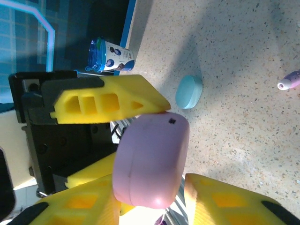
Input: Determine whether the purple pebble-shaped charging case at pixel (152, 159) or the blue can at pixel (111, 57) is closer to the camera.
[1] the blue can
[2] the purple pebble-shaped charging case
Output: 2
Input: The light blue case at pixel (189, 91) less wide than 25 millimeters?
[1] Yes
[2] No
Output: 2
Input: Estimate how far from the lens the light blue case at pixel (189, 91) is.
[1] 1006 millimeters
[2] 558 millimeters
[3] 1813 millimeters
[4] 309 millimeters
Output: 4
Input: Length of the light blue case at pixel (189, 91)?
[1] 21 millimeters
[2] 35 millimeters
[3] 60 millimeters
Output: 3
